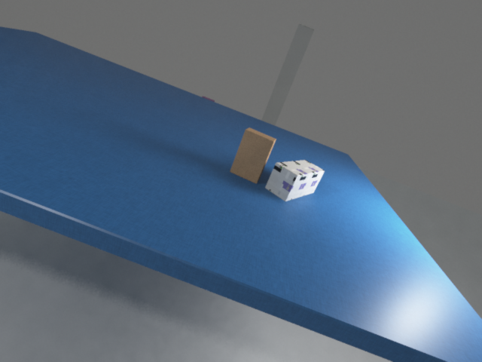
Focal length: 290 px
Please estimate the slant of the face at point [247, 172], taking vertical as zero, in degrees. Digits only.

0

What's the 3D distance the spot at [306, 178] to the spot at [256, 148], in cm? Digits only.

12.3

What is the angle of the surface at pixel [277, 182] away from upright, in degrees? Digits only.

0

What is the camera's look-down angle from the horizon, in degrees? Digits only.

22

